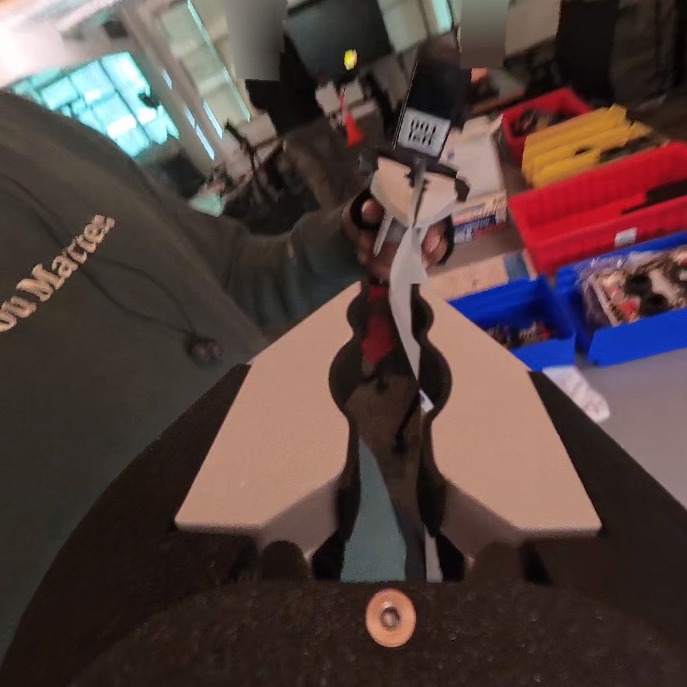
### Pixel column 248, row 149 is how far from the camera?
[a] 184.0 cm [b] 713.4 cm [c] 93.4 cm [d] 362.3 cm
[d] 362.3 cm

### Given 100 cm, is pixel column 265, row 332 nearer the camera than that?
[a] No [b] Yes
[b] Yes

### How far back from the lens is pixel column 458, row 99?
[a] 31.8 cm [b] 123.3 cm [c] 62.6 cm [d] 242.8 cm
[a] 31.8 cm

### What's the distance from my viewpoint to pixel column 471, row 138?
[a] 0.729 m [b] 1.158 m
[b] 1.158 m

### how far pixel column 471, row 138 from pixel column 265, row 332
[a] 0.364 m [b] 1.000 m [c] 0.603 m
[b] 1.000 m

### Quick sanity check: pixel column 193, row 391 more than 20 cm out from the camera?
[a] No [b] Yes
[b] Yes

